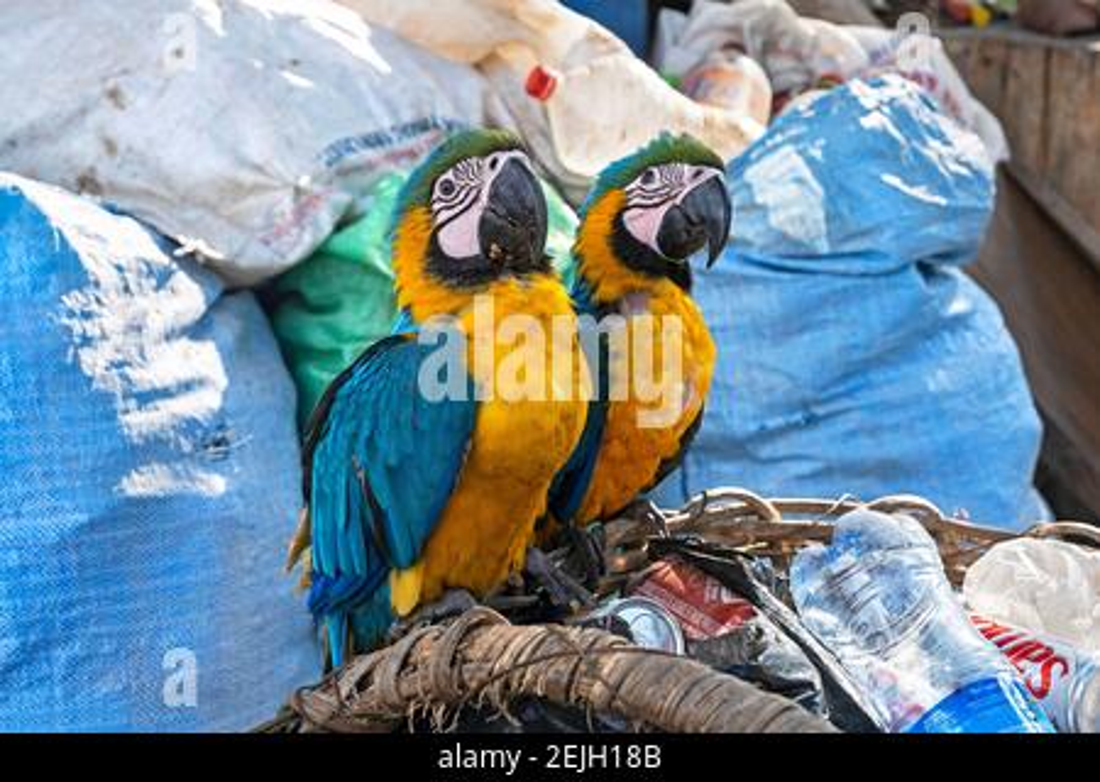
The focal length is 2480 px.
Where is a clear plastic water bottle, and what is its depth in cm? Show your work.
Location: (908, 631)
Opposite edges: (822, 546), (1001, 731)
Apparent span = √((1001 - 822)² + (731 - 546)²) = 257 px
Actual span ≈ 19.6 cm
Distance from the camera = focal length · actual span / apparent span = 2480 · 19.6 / 257 = 189.1 cm
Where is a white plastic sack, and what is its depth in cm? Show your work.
Location: (932, 79)
Opposite edges: (847, 28), (1008, 147)
Apparent span = √((1008 - 847)² + (147 - 28)²) = 200 px
Actual span ≈ 26.8 cm
Distance from the camera = focal length · actual span / apparent span = 2480 · 26.8 / 200 = 332.3 cm
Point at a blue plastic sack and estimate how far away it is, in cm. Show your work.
Location: (864, 318)
Opposite edges: (839, 89), (878, 494)
Apparent span = √((878 - 839)² + (494 - 89)²) = 407 px
Actual span ≈ 45.8 cm
Distance from the camera = focal length · actual span / apparent span = 2480 · 45.8 / 407 = 279.1 cm
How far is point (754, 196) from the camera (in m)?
2.81
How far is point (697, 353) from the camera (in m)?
2.19
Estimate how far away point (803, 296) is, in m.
2.77
